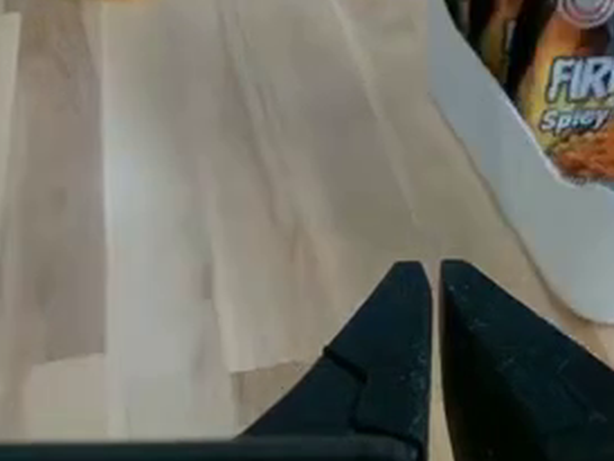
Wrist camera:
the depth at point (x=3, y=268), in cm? 31.7 cm.
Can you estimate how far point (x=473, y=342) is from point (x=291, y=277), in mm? 235 mm.
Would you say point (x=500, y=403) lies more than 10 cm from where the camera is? No.
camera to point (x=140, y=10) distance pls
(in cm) 42.9 cm.
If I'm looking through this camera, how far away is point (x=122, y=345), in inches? 11.6 in.
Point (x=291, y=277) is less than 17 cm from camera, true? No.
